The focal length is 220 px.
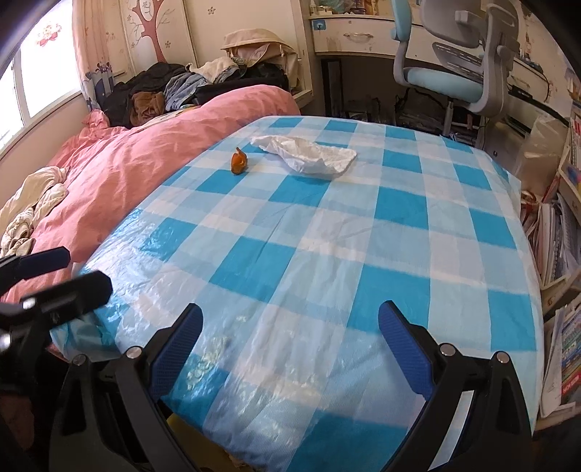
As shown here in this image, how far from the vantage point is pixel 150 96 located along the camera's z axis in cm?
77.1

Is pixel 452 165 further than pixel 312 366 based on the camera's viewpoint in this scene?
Yes

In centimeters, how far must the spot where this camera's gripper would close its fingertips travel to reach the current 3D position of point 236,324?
4.4

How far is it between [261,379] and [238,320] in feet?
0.147

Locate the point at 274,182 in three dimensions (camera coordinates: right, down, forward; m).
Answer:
(-0.019, -0.073, 0.259)

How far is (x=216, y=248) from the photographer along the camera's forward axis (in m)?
0.195

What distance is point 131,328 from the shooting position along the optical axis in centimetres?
14.1

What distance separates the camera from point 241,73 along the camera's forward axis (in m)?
0.694

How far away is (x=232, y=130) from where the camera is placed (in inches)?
16.83

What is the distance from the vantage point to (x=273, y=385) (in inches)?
4.40

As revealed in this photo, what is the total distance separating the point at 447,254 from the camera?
15.7 cm

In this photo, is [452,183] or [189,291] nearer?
[189,291]

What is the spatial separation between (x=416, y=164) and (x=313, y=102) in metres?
0.861

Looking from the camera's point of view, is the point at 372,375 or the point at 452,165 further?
the point at 452,165

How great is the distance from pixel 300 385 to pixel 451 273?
0.461 feet

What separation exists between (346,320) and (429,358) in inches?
2.96

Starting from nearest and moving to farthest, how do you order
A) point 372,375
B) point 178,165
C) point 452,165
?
point 372,375, point 452,165, point 178,165

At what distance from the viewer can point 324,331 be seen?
0.133 metres

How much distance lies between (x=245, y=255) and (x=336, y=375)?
119mm

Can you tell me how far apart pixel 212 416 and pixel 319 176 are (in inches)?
10.07

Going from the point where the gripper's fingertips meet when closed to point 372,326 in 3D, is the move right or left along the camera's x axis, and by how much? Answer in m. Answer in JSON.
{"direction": "right", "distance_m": 0.051}

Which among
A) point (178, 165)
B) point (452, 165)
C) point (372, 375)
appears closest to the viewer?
point (372, 375)

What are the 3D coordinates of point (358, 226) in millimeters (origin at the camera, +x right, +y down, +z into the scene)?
(61, -16, 193)

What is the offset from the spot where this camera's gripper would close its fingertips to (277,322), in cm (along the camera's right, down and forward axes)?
(-0.9, 1.5, 1.2)

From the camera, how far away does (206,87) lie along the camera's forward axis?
0.617 m

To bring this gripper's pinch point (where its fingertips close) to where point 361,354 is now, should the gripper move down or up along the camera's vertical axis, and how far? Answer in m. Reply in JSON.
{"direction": "down", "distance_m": 0.030}

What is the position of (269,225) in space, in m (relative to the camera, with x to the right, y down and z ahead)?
(-0.019, -0.018, 0.208)
